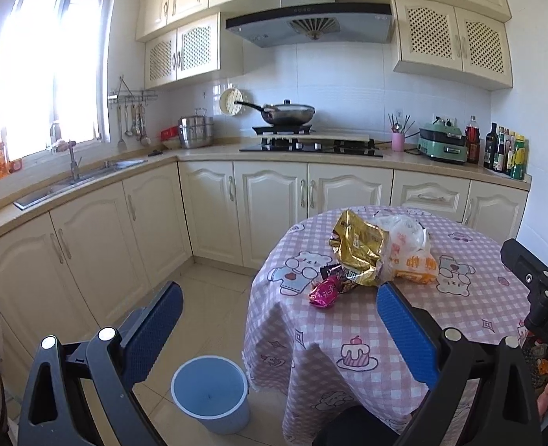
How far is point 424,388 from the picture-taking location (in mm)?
190

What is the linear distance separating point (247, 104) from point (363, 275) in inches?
45.35

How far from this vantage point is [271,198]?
128.9cm

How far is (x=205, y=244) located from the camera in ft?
5.289

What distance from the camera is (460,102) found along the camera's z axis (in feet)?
3.725

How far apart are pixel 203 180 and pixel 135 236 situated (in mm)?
525

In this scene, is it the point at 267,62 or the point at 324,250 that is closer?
the point at 324,250

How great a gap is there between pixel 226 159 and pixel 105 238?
0.771 meters

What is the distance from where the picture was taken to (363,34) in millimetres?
1082

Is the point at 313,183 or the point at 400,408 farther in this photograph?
the point at 313,183

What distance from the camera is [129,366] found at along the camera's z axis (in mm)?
65

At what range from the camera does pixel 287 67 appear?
4.875ft

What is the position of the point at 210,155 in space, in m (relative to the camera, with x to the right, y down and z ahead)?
(-0.364, -0.384, 1.315)

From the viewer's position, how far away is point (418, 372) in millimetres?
69

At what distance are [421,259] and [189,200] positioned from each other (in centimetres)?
141.8

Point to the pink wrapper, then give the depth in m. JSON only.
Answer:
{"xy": [324, 292], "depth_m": 0.327}

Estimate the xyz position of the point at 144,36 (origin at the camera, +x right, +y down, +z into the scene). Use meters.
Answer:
(-1.045, -1.460, 1.288)

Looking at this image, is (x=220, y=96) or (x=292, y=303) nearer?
(x=292, y=303)
